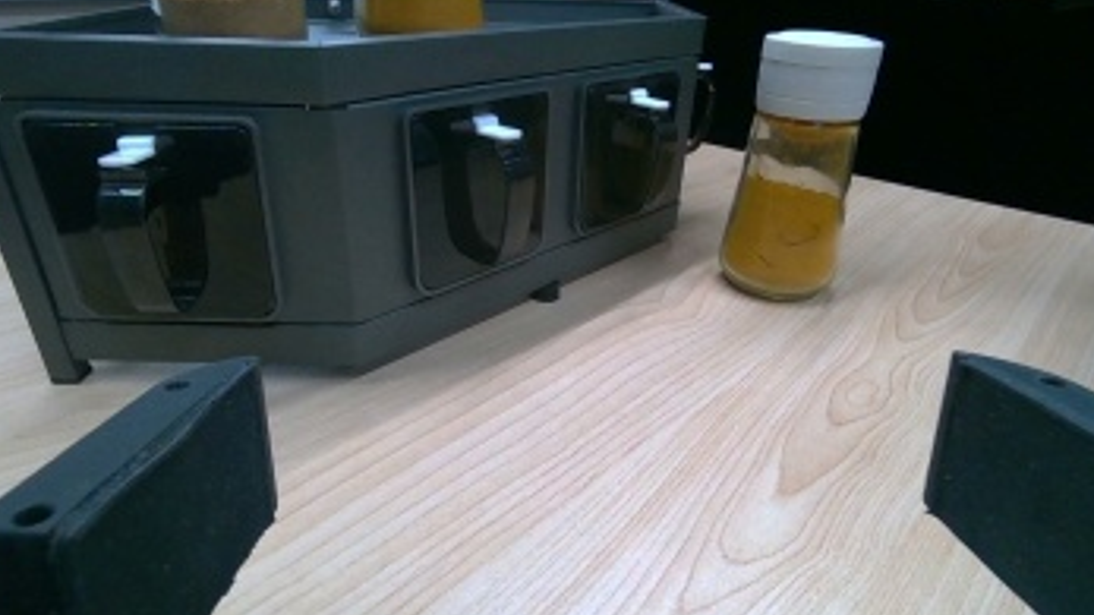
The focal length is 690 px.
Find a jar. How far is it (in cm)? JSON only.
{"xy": [818, 64], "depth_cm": 33.0}
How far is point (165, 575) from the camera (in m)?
0.07
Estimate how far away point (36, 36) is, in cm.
23.7
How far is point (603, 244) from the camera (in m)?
0.41
